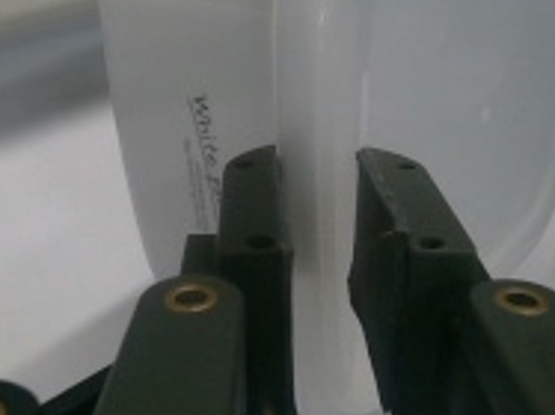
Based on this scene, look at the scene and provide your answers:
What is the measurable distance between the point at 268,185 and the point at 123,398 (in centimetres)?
5.0

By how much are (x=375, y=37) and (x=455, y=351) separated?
0.225 feet

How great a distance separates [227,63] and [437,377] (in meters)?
0.08

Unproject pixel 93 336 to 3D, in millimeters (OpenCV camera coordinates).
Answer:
(-55, 39, 191)

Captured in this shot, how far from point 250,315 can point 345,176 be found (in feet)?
0.15

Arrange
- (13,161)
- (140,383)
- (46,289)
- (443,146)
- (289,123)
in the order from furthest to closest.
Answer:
(13,161) → (46,289) → (443,146) → (289,123) → (140,383)

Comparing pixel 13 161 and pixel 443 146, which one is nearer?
pixel 443 146

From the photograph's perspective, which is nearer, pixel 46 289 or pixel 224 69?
pixel 224 69

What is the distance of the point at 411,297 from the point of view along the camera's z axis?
0.08 metres

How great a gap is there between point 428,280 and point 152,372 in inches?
1.49

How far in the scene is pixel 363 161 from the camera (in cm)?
11.3

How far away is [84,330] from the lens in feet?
0.63

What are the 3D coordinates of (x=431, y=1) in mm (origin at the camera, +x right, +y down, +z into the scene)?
(33, -44, 140)

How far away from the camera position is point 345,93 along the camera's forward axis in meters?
0.12

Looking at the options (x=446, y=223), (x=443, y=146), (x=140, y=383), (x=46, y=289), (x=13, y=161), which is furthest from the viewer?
(x=13, y=161)

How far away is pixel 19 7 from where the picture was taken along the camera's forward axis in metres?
0.25

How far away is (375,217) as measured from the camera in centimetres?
10.0

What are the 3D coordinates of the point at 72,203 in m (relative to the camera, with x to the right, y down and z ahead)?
(-0.070, -0.001, 0.219)

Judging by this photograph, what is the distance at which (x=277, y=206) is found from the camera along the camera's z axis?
0.319 feet

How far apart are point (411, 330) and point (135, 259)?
14.3 centimetres

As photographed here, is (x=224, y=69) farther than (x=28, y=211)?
No

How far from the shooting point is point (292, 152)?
0.12 metres

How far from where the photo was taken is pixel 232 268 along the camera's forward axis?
0.08 m
